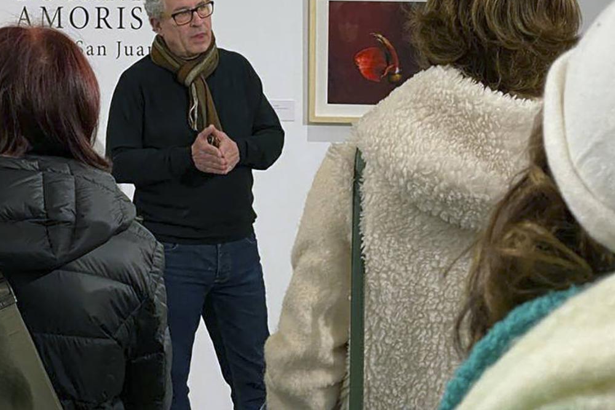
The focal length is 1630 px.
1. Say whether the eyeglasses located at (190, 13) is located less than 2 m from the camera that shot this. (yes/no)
No
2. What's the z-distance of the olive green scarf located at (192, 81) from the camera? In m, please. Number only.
4.219
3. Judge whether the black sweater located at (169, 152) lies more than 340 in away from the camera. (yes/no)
No
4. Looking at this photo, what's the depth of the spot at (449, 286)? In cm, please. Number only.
274.8
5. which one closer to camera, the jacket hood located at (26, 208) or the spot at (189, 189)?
jacket hood located at (26, 208)
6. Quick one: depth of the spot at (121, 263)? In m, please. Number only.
2.979
